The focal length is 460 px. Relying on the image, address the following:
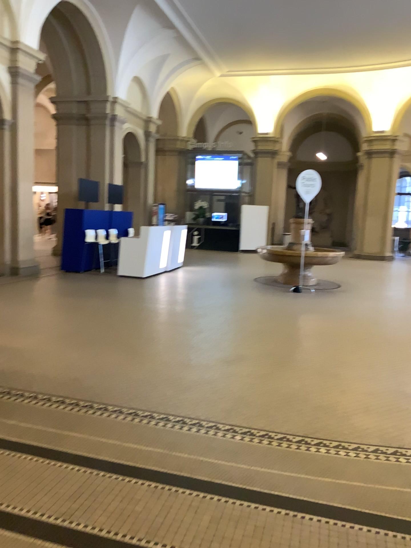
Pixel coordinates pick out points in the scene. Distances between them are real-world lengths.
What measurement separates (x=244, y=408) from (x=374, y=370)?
171cm

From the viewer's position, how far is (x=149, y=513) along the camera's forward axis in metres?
2.29

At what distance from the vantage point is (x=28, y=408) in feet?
11.1

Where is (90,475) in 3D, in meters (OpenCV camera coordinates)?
(-0.65, 1.18, 2.59)

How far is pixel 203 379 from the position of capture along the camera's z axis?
13.8 feet

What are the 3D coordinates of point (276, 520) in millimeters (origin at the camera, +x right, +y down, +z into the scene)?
(360, 1271, 2299)

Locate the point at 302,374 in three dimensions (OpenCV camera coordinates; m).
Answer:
(0.94, 1.03, 4.39)

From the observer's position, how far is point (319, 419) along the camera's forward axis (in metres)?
3.46

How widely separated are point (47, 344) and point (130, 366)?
40.2 inches

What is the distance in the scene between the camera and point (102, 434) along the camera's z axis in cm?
307

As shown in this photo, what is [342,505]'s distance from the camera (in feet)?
7.99

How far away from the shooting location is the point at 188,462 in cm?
278

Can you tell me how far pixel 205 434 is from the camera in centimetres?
315

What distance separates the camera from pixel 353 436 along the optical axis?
10.5 ft

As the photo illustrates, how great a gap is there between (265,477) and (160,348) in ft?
8.04

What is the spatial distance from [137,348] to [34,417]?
1702mm
